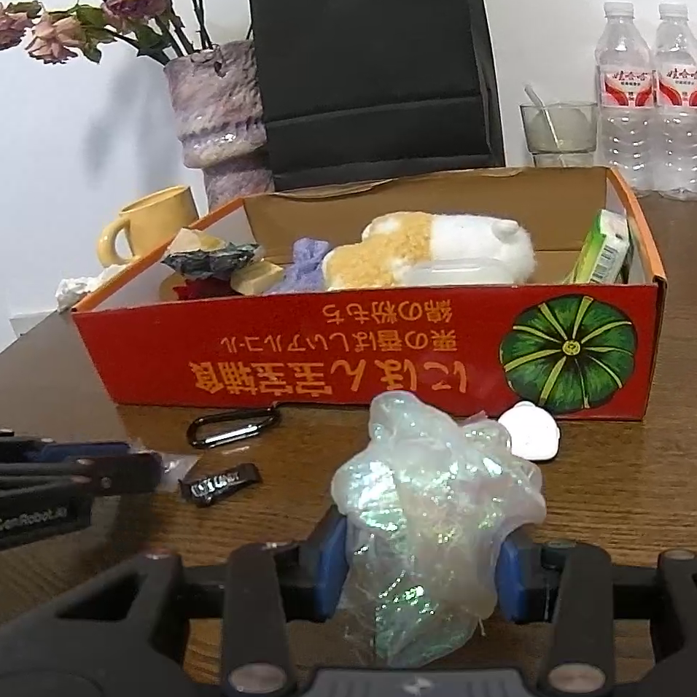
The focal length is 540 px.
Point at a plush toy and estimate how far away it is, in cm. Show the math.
Pixel: (396, 241)
Endpoints: (330, 252), (531, 244)
Span in the image = √((531 - 330)² + (252 - 244)²) = 201 px
Real span ≈ 12.7 cm
Distance from the camera = focal length · real span / span in the image = 540 · 12.7 / 201 = 34.1 cm
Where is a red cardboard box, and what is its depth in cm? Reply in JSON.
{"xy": [473, 350], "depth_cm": 23.7}
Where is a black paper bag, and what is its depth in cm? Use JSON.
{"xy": [375, 67], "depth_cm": 49.0}
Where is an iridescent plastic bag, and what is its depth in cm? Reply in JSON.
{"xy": [437, 491], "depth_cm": 12.5}
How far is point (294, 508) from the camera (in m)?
0.227
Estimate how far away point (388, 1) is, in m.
0.446
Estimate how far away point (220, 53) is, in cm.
51.5
